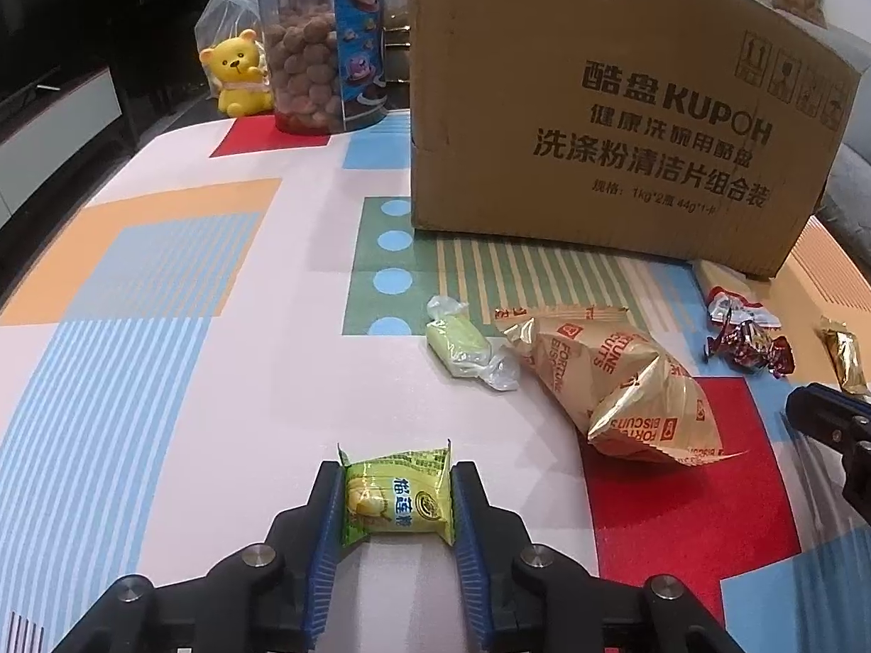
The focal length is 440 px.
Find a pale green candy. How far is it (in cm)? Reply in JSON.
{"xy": [459, 343], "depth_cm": 15.5}
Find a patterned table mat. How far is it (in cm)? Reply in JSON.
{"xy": [133, 336], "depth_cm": 17.3}
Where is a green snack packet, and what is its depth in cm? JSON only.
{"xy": [395, 507], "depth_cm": 11.0}
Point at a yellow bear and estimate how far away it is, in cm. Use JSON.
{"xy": [239, 74], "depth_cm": 31.5}
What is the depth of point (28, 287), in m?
0.206
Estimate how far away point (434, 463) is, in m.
0.123
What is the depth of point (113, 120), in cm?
114.5
